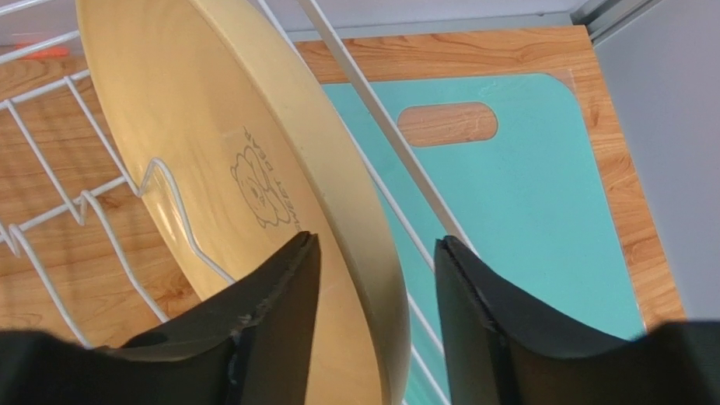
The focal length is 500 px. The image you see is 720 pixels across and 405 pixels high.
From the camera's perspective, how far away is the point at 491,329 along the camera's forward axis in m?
0.076

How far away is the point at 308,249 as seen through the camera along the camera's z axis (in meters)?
0.127

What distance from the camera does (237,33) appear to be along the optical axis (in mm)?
121

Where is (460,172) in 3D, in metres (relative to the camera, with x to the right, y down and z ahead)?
(0.073, -0.022, 0.360)

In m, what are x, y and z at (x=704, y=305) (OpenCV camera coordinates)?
(0.291, 0.087, 0.414)

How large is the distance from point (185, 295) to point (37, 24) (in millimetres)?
174

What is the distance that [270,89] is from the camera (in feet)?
0.384

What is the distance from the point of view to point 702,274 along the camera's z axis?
41.2 cm

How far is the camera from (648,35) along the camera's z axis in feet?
1.379

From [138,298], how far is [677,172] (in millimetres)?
426

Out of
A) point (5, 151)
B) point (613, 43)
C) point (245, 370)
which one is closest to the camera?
point (245, 370)

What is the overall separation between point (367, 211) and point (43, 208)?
0.737 ft

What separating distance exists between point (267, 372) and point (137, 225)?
0.751 ft

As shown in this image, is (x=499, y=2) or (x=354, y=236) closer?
(x=354, y=236)

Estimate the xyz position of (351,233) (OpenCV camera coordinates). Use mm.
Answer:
(-2, 7, 119)

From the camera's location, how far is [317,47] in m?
0.343

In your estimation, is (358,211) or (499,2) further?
(499,2)

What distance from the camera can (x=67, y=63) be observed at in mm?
291

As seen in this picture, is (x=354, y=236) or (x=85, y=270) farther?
(x=85, y=270)

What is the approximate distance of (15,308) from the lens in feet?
0.845

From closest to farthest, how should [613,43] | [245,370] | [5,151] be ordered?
[245,370] → [5,151] → [613,43]

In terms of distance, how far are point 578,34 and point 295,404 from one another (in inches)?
16.91

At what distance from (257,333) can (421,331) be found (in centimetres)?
25.8
